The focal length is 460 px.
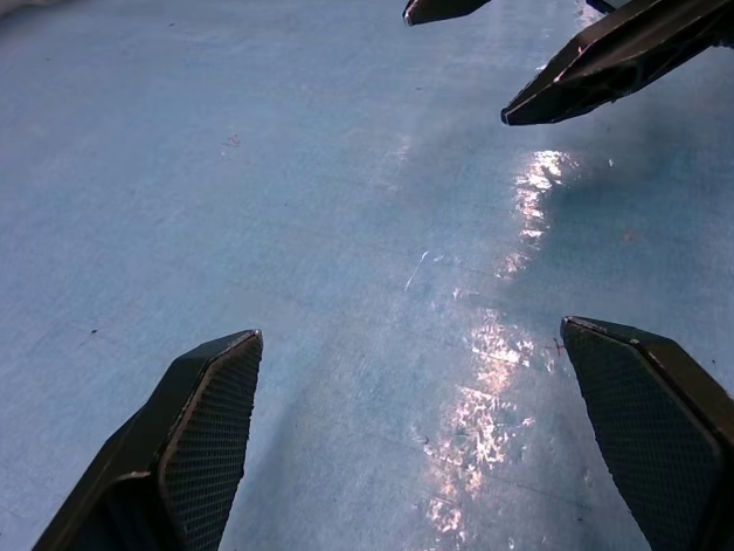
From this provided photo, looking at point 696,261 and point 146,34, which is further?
point 146,34

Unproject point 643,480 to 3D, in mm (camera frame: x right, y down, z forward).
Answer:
(46, 34, 76)

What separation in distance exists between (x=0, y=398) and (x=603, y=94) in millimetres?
220

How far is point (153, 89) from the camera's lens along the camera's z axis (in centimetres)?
29.2

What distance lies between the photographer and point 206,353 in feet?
0.277

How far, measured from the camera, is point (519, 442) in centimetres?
12.7

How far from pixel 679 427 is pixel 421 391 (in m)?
0.081

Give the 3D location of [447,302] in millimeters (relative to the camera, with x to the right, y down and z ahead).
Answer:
(28, 10, 161)

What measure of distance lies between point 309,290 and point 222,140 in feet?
0.391

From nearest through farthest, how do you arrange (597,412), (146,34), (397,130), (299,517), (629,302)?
(597,412) → (299,517) → (629,302) → (397,130) → (146,34)

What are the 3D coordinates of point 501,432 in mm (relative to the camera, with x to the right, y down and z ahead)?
(38, 45, 130)

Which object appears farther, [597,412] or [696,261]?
[696,261]

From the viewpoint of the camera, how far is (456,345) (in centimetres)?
14.9

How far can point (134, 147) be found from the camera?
24.7 centimetres

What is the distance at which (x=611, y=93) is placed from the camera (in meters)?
0.143

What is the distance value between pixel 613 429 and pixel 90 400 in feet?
0.493

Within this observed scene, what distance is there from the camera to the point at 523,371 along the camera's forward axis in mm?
141

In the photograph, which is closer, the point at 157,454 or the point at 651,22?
the point at 157,454

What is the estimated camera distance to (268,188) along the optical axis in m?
0.212

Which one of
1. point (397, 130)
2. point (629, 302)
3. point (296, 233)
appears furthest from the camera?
point (397, 130)

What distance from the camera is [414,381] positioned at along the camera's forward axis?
0.467ft

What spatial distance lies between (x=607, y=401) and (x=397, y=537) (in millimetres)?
63

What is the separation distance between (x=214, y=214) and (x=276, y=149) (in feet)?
0.172
